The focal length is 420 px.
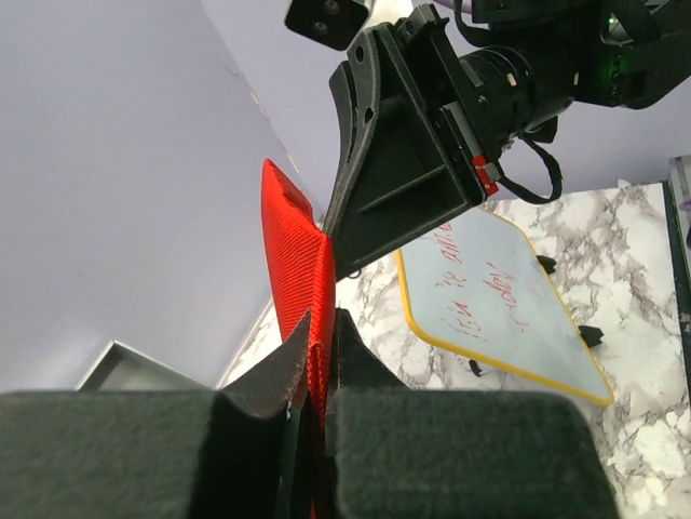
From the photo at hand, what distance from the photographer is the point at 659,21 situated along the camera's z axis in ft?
0.797

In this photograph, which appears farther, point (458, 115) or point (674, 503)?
point (674, 503)

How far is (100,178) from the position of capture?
0.647 meters

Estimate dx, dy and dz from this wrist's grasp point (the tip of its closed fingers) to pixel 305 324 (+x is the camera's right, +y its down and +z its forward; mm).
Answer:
(-6, -1, -23)

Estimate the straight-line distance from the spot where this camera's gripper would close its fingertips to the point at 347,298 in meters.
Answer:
0.685

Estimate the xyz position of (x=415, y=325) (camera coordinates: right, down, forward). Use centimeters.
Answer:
(6.1, 5.6, 38.9)

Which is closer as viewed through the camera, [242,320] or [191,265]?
[191,265]

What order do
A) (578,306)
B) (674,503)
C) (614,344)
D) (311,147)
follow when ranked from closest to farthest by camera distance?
(674,503)
(614,344)
(578,306)
(311,147)

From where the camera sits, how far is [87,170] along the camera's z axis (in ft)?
2.070

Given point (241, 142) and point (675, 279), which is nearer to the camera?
point (675, 279)

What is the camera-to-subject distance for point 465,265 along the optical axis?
1.736ft

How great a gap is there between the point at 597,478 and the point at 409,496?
0.044 feet

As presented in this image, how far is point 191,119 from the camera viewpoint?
0.796m

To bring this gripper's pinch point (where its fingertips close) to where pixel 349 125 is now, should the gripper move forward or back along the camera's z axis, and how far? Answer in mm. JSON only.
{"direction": "forward", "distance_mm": 77}

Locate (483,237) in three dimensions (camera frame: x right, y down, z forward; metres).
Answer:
(0.197, -0.040, 0.621)

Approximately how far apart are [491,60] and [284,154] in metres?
0.839

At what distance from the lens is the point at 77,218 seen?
0.616 metres

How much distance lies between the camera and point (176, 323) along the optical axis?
29.60 inches

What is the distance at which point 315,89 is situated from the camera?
883mm

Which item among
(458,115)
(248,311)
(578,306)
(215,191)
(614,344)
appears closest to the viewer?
(458,115)

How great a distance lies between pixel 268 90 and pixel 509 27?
30.49 inches

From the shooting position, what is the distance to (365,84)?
0.209 metres

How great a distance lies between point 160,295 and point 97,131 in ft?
0.912

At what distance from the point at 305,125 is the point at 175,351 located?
55.5cm

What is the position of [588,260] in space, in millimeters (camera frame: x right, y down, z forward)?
(375, -7, 657)

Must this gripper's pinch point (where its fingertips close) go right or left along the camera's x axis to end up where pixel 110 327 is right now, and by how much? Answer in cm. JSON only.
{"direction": "left", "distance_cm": 36.4}

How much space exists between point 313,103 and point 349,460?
3.122 feet
